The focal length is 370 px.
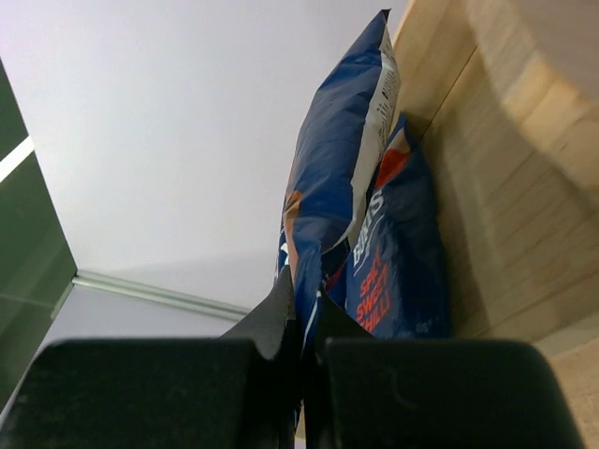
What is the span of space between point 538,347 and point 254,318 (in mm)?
110

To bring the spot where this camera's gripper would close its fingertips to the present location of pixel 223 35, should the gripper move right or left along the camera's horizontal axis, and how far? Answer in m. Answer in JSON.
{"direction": "left", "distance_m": 0.089}

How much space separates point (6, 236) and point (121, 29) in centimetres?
237.7

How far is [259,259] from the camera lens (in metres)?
0.735

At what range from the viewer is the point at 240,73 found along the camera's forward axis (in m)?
0.446

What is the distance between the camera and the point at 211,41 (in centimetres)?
42.0

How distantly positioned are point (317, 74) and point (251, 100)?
0.094 metres

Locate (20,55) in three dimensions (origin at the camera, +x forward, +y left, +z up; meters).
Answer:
(0.466, 0.364, 0.222)

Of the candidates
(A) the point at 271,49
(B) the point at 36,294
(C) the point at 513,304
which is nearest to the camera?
(C) the point at 513,304

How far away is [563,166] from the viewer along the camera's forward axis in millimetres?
85

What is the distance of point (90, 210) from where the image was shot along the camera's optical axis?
2.237ft

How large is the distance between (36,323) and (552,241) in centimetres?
300.9

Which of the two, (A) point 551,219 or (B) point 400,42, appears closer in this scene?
(A) point 551,219

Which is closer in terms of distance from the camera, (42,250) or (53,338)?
(53,338)

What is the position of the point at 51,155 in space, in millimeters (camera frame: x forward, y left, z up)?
(591, 411, 119)

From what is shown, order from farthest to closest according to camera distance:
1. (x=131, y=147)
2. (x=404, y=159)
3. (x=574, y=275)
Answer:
(x=131, y=147) > (x=404, y=159) > (x=574, y=275)

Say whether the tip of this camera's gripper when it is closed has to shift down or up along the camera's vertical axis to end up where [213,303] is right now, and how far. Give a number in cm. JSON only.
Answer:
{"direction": "down", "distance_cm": 16.2}

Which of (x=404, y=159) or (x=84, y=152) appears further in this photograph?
(x=84, y=152)

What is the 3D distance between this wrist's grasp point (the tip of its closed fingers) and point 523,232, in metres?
0.095

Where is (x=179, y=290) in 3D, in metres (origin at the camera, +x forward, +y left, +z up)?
(0.861, 0.292, -0.146)

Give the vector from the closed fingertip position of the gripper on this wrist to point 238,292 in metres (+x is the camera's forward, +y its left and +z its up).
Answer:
(0.691, 0.147, -0.127)

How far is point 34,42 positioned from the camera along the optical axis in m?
0.450

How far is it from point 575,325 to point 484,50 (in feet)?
0.313

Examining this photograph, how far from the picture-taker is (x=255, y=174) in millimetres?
566

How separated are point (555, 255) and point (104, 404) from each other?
149 mm

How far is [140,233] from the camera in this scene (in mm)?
715

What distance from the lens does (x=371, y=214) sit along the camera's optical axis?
0.273 m
